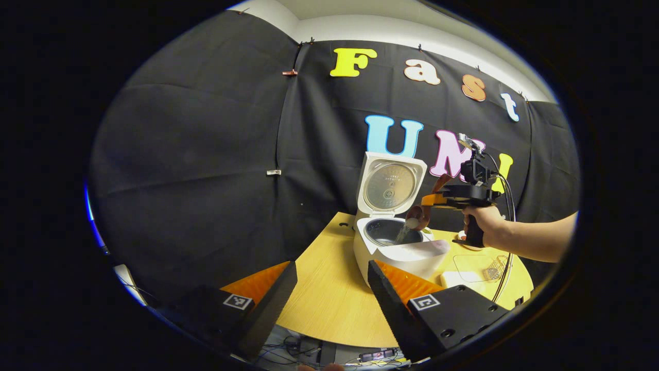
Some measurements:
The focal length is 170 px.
The spot at 221,100 appears at a camera distance of 49 cm.
Seen from the camera, of the spot at 298,204 and the spot at 259,239 the further one is the spot at 298,204.
The range from the camera to the spot at 339,132 is 87 cm.
The camera is separated from the spot at 402,121 by 78 cm.
